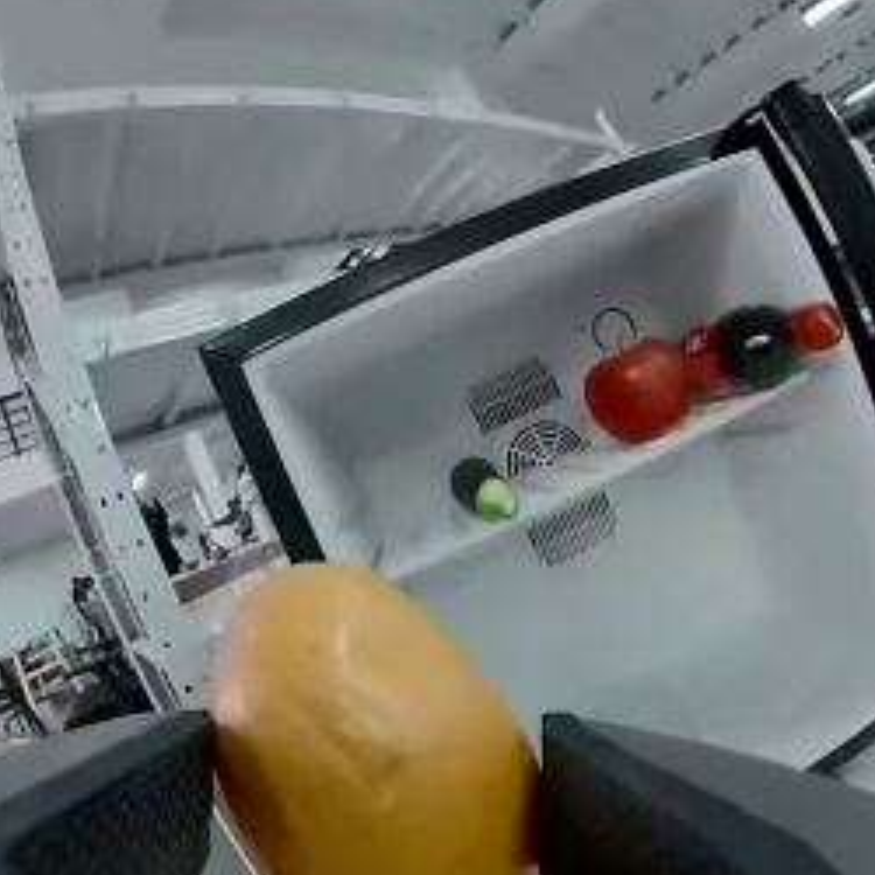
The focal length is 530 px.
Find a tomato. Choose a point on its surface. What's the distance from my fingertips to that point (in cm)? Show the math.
Where the fingertips would meet: at (341, 706), depth ≈ 10.7 cm
Tomato: at (638, 390), depth ≈ 34.7 cm
Forward = object depth − fingertip depth = 34.7 − 10.7 = 24.0 cm
Right of the fingertips ≈ 19.3 cm
Down from the fingertips ≈ -10.0 cm
Total distance = √(forward² + right² + down²) = √(24.0² + 19.3² + (-10.0)²) = 32.4 cm
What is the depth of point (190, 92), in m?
0.78
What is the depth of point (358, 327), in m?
0.32
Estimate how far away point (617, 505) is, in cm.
50.1
